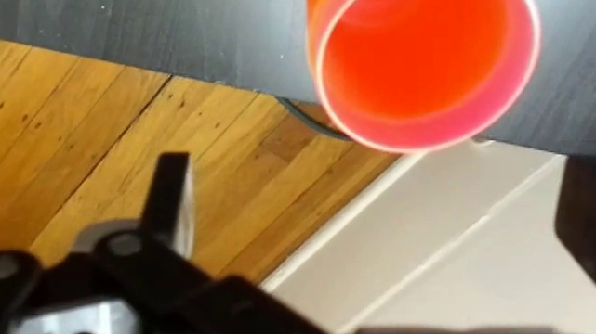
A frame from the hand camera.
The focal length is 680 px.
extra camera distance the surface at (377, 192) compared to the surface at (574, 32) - 579 millimeters.
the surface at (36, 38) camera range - 319 millimeters.
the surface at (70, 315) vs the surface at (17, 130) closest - The surface at (70, 315).
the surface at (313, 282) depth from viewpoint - 934 millimeters.
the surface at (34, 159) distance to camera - 895 millimeters.
